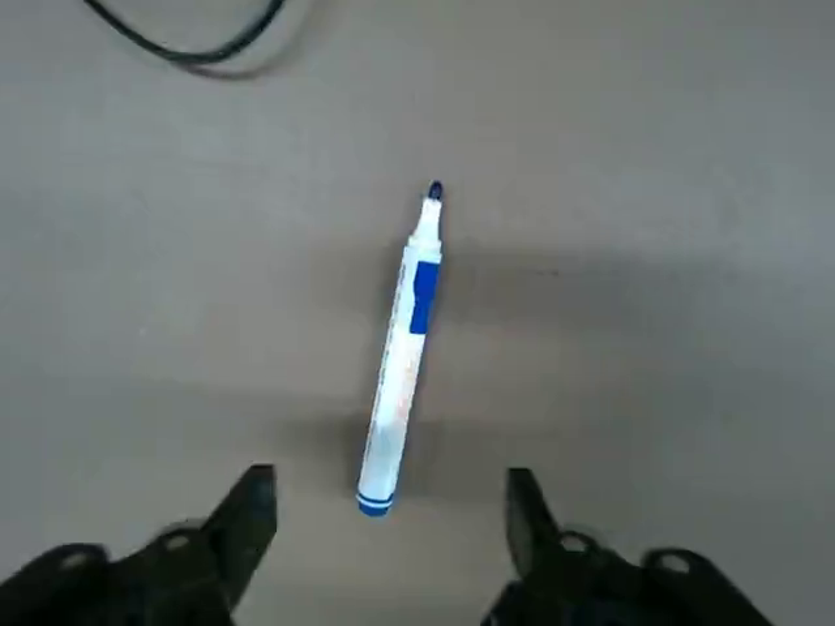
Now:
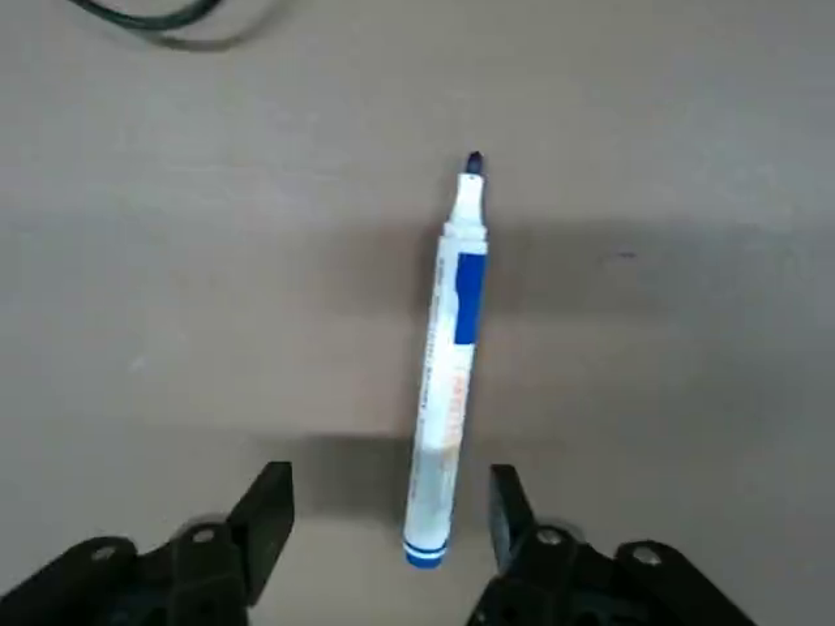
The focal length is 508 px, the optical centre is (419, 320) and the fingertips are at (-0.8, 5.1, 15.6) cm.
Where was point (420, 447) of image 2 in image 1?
[376, 417]
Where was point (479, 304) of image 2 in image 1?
[431, 303]
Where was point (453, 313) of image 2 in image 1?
[410, 308]
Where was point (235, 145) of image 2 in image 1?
[244, 158]
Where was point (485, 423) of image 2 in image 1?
[433, 403]
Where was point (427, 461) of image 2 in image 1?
[381, 430]
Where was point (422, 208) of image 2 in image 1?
[390, 224]
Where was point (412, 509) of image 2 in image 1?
[366, 469]
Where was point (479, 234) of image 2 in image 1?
[436, 246]
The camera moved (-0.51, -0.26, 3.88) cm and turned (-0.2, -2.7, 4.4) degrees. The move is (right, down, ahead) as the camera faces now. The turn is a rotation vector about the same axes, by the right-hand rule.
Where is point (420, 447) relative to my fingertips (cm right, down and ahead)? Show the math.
Same point in image 1: (376, 417)
Lens distortion: small
Corrected for the turn = (376, 417) rotated by (0.2, 2.7, -4.4) degrees = (407, 417)
Disparity in y = 417 - 447 = -30 px
Pixels from centre = 417 - 320 = 97 px
Depth = (focal length * move down - pixels from centre * move ahead) / disparity = (508 * (-0.26) - 97 * 3.88) / (-30) = (-132.08 - 376.36) / (-30) = -508.44 / (-30) = 16.9 cm
Right of the camera = (x - centre x) * depth / focal length = (420 - 419) * 16.9 / 508 = 0.0 cm
Down from the camera = (y - centre y) * depth / focal length = (447 - 320) * 16.9 / 508 = 4.2 cm
From the fingertips = (right, down, depth) - fingertips = (0.0, 4.2, 16.9) - (-0.8, 5.1, 15.6) = (0.8, -0.9, 1.3) cm
Between the fingers? maybe
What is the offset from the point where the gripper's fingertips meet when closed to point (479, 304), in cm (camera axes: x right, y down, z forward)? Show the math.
Same point in image 1: (431, 303)
Lens distortion: small
Corrected for the turn = (431, 303) rotated by (0.2, 2.7, -4.4) degrees = (454, 299)
Disparity in x = 454 - 479 = -25 px
Pixels from centre = 454 - 419 = 35 px
Depth = (focal length * move right - pixels from centre * move ahead) / disparity = (508 * (-0.51) - 35 * 3.88) / (-25) = (-259.08 - 135.8) / (-25) = -394.88 / (-25) = 15.8 cm
Right of the camera = (x - centre x) * depth / focal length = (479 - 419) * 15.8 / 508 = 1.9 cm
Down from the camera = (y - centre y) * depth / focal length = (304 - 320) * 15.8 / 508 = -0.5 cm
From the fingertips = (right, down, depth) - fingertips = (1.9, -0.5, 15.8) - (-0.8, 5.1, 15.6) = (2.7, -5.6, 0.2) cm
Between the fingers? no
